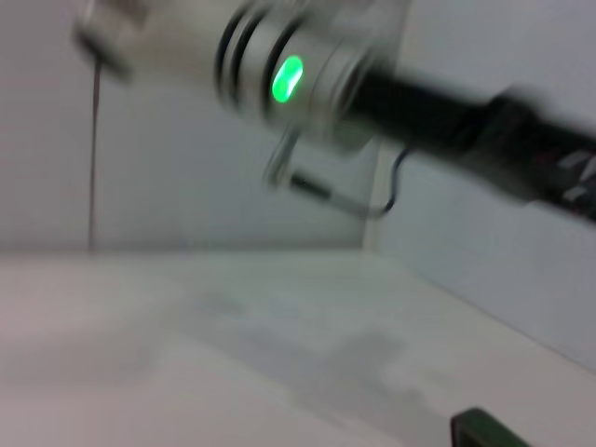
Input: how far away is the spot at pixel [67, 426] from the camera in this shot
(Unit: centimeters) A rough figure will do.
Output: 37 centimeters
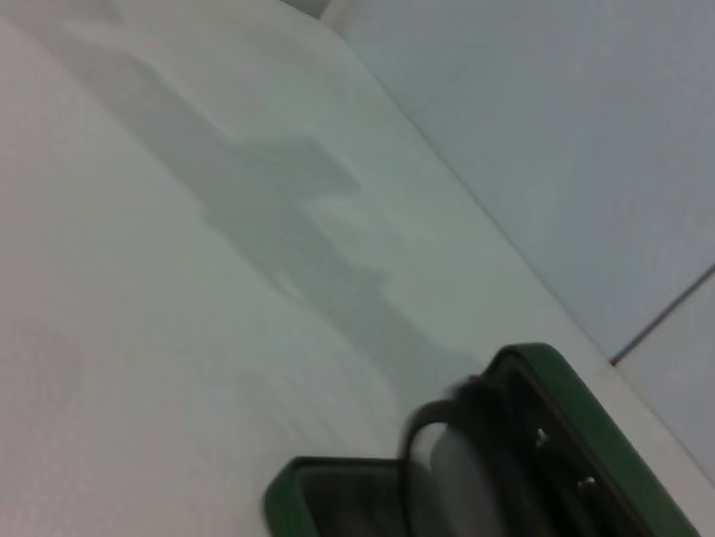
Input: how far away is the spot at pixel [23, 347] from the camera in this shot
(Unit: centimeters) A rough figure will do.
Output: 21 centimeters
